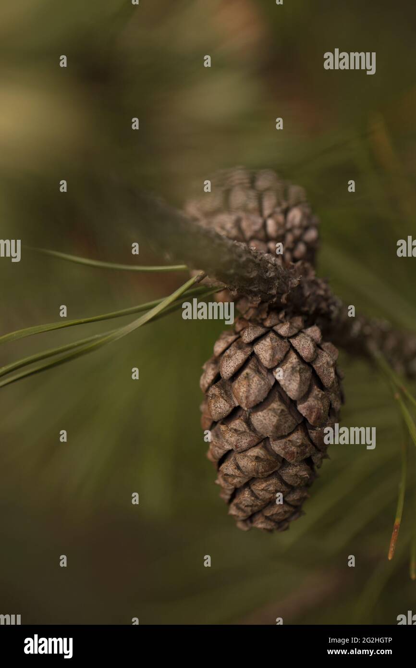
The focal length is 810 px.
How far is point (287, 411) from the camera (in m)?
0.189
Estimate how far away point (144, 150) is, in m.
0.156
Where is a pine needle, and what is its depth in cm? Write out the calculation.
Location: (107, 263)
Endpoints: (25, 247), (187, 270)
Span in the image = sqrt((187 - 25)^2 + (270 - 247)^2) = 164 px
Physical span: about 4.0 cm
Distance = focal length * physical span / span in the image = 810 * 4.0 / 164 = 19.8 cm
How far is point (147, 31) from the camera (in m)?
0.160
